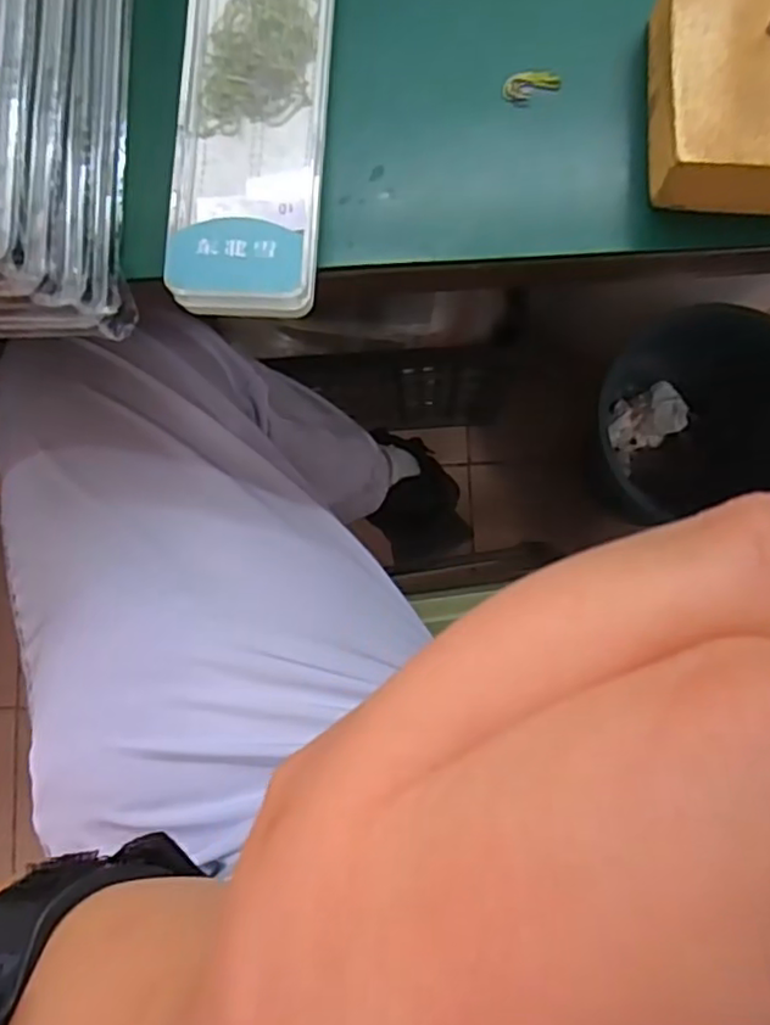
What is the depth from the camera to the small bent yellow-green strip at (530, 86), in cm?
29.9
